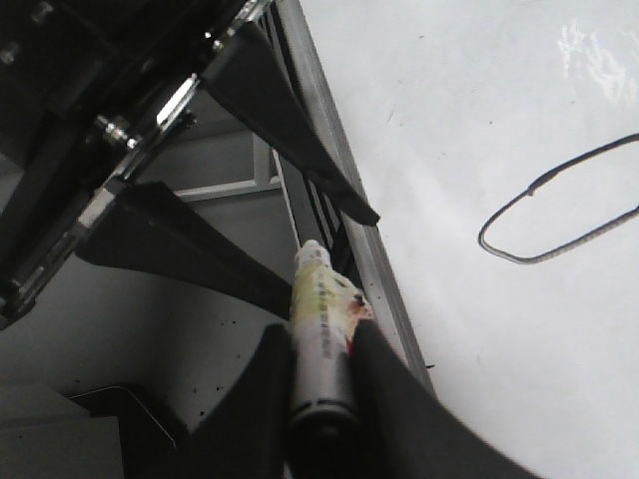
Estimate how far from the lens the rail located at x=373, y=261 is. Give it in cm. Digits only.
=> 27.1
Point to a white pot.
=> Not visible
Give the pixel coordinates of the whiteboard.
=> x=478, y=100
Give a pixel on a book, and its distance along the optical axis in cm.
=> Book not visible
